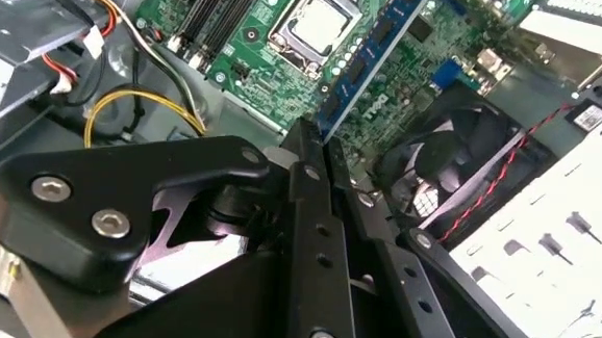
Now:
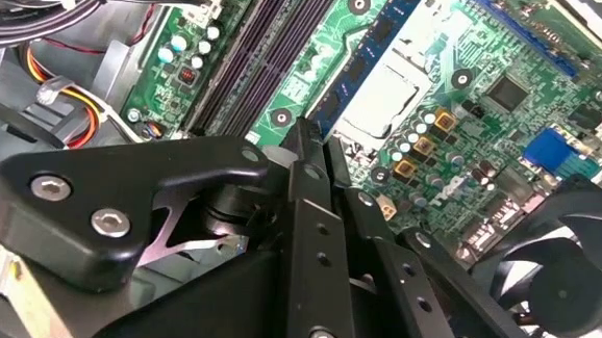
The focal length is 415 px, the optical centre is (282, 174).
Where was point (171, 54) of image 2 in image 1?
out of view
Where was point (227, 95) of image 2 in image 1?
[211, 12]
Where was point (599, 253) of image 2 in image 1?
[460, 127]
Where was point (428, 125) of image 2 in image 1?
[360, 49]
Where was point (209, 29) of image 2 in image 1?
out of view
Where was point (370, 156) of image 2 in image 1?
[316, 70]
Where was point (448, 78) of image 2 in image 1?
[375, 13]
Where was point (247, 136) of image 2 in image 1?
[225, 48]
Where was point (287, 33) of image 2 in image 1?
out of view
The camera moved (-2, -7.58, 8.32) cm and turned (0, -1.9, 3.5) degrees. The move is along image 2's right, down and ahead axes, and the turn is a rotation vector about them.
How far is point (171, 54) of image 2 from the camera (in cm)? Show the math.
Match in image 1: out of view, so can't triangulate
Estimated depth: about 21.5 cm
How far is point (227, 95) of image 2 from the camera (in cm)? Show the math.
Match in image 1: (211, 12)
Lens distortion: small
Corrected for the turn = (211, 12) rotated by (0, 1.9, -3.5) degrees = (215, 17)
Disparity in y = 17 - 95 = -78 px
Pixels from centre = 17 - 174 = -157 px
Depth = (focal length * move down - pixels from centre * move ahead) / disparity = (415 * (-7.58) - (-157) * 8.32) / (-78) = (-3145.7 - (-1306.24)) / (-78) = -1839.46 / (-78) = 23.6 cm
